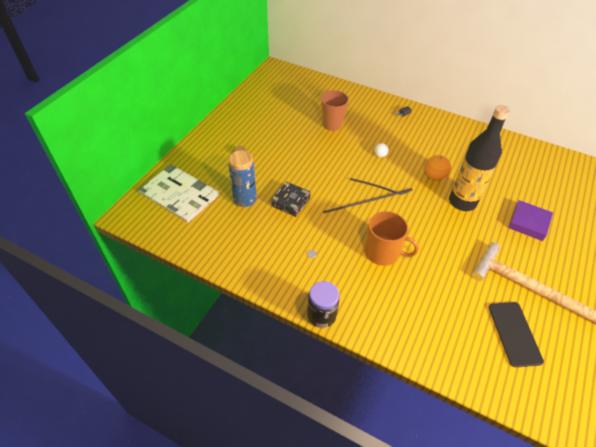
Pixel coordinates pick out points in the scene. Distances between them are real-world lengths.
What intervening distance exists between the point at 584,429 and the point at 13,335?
2074 millimetres

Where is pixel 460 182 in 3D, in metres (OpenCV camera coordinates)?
(0.412, -0.103, 1.185)

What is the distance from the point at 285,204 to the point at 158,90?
44.8cm

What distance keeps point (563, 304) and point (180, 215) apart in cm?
93.1

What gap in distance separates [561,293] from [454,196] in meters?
0.339

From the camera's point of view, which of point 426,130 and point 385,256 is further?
point 426,130

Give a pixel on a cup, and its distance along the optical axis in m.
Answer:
[333, 113], 1.372 m

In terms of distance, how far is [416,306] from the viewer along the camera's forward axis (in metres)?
1.054

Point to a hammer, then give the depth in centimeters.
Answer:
(528,282), 107.2 centimeters

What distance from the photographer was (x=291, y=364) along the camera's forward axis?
192.7 centimetres

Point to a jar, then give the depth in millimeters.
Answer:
[323,304], 945 millimeters

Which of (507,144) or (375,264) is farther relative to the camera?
(507,144)

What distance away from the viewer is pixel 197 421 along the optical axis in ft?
3.944

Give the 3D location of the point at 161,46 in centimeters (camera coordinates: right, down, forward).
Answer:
(-34.2, -44.5, 117.2)

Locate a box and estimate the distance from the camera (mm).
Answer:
[291,198], 1218 mm

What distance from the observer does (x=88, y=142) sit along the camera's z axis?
3.531 feet

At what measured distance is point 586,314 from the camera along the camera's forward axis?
3.367ft

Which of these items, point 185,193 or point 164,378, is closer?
point 164,378

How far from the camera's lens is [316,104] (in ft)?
4.983

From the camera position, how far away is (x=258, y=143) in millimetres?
1394

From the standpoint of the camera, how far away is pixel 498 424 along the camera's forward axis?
903 millimetres
